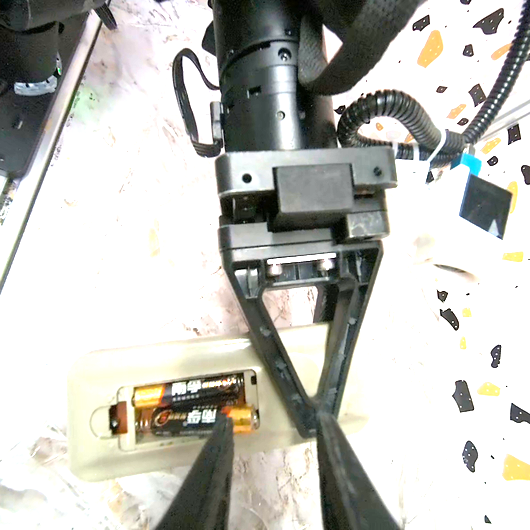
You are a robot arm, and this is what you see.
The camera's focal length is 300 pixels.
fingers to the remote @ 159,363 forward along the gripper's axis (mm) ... 33
